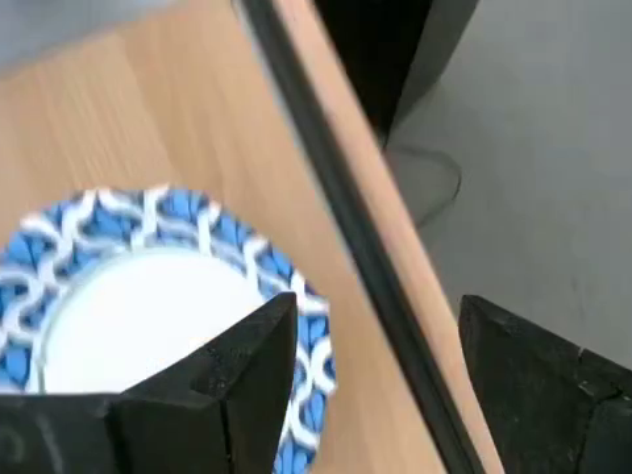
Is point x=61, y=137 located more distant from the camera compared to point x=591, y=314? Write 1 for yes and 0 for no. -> 0
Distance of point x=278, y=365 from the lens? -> The depth is 9 centimeters.
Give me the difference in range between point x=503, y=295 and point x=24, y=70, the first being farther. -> Depth difference is 73 centimeters.
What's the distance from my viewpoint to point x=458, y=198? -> Approximately 104 centimeters.
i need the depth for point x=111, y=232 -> 18 centimeters.
